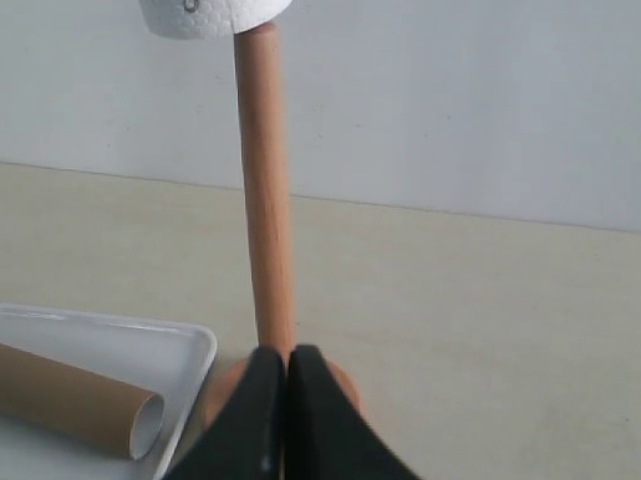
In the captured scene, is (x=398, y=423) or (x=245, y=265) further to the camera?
(x=245, y=265)

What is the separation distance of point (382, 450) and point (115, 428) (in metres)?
0.417

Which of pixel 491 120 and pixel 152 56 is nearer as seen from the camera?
pixel 491 120

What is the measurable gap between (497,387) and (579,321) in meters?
0.124

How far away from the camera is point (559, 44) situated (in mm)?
619

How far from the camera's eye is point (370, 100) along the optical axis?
0.703m

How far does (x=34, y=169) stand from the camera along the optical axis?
894 mm

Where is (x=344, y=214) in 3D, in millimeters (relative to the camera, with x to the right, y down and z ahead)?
(29, -32, 768)

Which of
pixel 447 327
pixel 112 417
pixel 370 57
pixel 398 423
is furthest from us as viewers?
pixel 370 57

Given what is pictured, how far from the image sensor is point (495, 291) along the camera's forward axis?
2.082 ft

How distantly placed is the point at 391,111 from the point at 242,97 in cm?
39.9

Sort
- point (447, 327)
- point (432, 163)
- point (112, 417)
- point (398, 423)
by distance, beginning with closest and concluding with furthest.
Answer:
point (112, 417)
point (398, 423)
point (447, 327)
point (432, 163)

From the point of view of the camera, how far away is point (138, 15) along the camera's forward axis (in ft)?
2.360

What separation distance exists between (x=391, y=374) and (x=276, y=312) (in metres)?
0.170

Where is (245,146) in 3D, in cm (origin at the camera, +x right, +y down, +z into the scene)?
(-4.2, -5.3, 34.6)

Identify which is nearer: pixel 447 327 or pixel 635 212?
pixel 447 327

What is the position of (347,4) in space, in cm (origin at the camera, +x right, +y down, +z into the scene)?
(2.9, -25.0, 64.8)

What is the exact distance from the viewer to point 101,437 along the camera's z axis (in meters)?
0.456

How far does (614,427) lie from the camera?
49.4cm

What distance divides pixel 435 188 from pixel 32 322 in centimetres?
47.1

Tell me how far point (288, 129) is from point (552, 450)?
1.494ft

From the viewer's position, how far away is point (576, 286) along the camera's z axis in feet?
2.098

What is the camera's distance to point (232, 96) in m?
0.748
